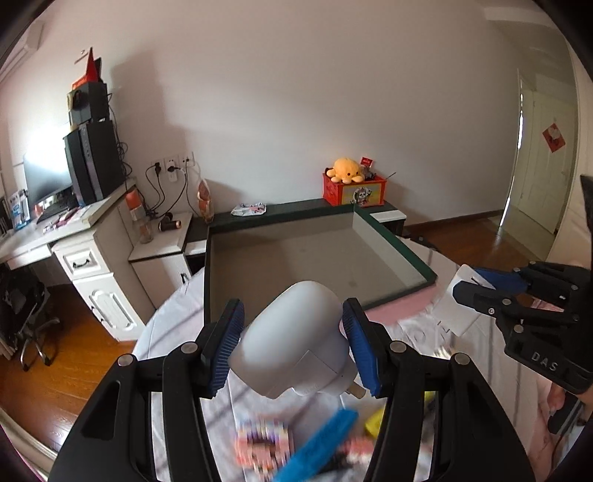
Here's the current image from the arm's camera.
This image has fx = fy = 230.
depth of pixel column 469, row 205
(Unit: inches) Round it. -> 71 in.
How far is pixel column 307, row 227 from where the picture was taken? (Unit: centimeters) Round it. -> 42 cm.
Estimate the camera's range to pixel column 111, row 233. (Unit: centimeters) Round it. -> 75 cm.
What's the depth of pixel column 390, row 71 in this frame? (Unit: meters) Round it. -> 1.04 m.
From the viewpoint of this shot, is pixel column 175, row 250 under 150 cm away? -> Yes.
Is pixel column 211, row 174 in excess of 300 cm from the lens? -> No.
